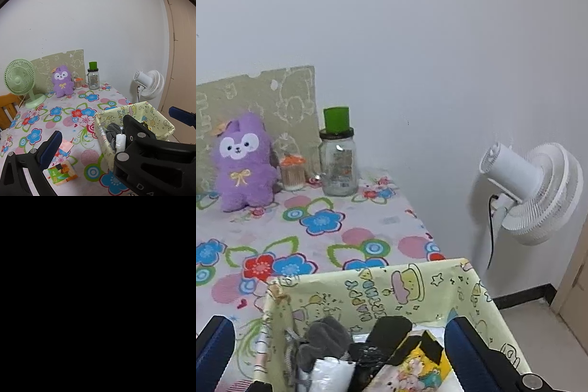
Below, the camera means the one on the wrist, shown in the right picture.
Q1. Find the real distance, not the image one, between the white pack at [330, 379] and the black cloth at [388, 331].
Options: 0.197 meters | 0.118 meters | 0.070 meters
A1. 0.070 meters

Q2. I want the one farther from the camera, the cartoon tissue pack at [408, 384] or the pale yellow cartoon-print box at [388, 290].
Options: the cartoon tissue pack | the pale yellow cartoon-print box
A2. the pale yellow cartoon-print box

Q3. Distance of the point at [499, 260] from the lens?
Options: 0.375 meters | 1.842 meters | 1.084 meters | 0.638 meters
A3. 1.084 meters

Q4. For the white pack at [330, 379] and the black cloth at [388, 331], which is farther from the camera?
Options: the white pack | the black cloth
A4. the black cloth

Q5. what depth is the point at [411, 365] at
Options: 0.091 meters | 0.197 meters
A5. 0.197 meters

